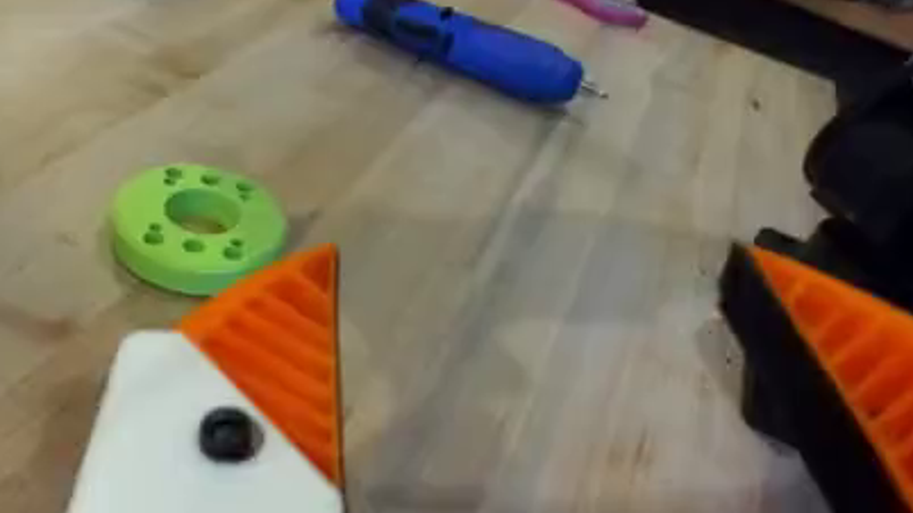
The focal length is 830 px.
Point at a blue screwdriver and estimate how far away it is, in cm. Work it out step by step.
Position in the image: (498, 55)
Opposite edges: (337, 0), (604, 97)
Apparent span = sqrt((604 - 337)^2 + (97 - 0)^2) = 284 px
Physical span ≈ 24.0 cm
Depth = focal length * physical span / apparent span = 830 * 24.0 / 284 = 70.1 cm
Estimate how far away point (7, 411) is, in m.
0.326
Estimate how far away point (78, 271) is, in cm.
39.5
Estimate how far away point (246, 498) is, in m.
0.138
